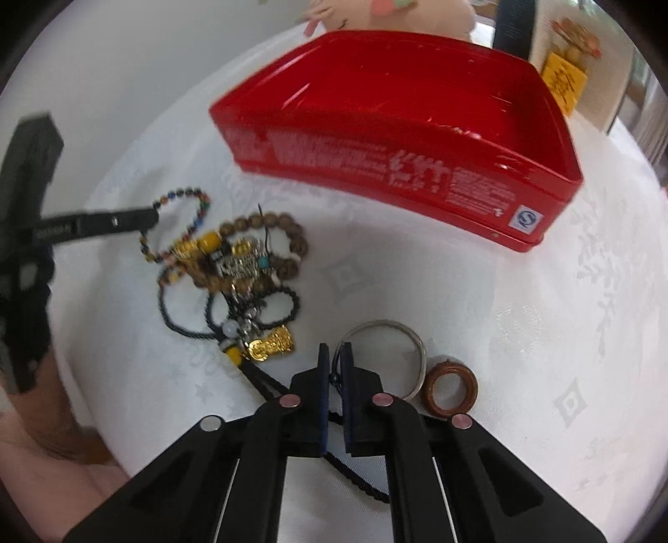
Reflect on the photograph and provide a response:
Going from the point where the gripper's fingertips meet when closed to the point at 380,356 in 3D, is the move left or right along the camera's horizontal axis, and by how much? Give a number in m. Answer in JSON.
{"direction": "right", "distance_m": 0.022}

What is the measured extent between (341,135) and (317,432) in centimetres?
13.7

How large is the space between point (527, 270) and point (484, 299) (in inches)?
1.57

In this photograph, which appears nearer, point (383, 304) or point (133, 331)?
point (383, 304)

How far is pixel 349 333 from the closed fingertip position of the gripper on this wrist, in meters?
0.013

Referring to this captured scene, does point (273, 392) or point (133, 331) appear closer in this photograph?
point (273, 392)

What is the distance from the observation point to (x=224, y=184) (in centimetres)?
19.8

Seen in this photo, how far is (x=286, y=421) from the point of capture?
72 millimetres

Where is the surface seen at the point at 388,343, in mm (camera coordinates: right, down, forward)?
(28, 31, 128)

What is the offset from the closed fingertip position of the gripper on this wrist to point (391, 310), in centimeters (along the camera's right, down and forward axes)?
(3.0, -2.3, 0.5)

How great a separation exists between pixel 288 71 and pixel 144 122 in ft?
1.311

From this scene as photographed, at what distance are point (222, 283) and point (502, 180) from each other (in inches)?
6.51

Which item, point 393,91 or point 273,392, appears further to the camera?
point 393,91

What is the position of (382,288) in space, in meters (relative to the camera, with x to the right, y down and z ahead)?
(0.026, 0.003, 0.140)

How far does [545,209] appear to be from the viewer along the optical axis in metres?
0.094

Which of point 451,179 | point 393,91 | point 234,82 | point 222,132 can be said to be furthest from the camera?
point 234,82

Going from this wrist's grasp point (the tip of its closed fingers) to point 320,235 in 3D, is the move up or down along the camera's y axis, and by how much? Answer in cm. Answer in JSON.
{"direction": "up", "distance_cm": 6.7}

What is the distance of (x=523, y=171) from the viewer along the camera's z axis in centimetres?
8.6

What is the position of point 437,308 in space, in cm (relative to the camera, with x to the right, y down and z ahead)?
(5.5, 1.3, 13.0)

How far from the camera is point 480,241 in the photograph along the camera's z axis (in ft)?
0.459

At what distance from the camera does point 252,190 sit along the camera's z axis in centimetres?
18.8

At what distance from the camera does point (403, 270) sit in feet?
0.464

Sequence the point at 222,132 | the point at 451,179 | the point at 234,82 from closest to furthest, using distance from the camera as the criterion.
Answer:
the point at 451,179 → the point at 222,132 → the point at 234,82

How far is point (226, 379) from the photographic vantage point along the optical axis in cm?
13.3

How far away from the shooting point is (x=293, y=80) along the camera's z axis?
0.208 metres

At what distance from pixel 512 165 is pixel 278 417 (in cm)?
13.8

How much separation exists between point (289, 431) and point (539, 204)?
5.83 inches
